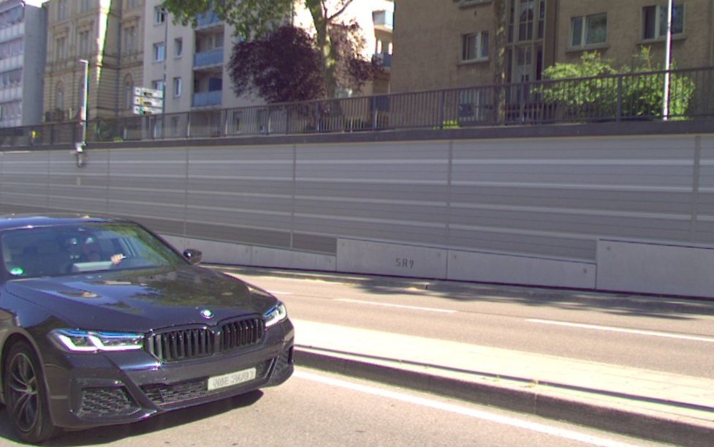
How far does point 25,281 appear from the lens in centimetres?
856

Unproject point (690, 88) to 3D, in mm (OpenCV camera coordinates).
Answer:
(12833, -5044, 26759)

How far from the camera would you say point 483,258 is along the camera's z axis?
1658 cm

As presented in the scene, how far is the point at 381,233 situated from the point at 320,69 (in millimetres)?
19908

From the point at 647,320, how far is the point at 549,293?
3.70 meters

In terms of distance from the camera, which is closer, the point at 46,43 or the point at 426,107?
the point at 426,107

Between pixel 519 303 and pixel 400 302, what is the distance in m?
2.44

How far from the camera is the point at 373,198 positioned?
19.3 meters

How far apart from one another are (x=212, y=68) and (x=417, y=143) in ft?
121

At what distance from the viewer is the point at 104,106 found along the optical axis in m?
62.2

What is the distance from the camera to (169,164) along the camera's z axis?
27009 mm

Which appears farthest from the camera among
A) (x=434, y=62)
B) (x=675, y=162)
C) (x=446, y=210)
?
(x=434, y=62)

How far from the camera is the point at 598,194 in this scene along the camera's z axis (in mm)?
14508

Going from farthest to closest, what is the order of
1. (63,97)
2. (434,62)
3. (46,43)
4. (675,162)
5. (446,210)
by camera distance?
(46,43) > (63,97) > (434,62) > (446,210) > (675,162)

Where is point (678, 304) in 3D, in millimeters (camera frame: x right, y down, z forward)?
(5874, 1439, 12843)

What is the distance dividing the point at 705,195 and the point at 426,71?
25.0 m

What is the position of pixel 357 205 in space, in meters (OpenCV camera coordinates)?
(0.04, -0.48, 19.79)

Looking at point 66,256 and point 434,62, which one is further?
point 434,62

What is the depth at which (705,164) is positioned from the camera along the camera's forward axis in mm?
12905

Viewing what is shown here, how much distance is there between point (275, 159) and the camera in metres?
22.4

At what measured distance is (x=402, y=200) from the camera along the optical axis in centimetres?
1854

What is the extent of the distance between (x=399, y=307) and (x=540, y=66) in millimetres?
24940

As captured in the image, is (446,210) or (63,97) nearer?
(446,210)
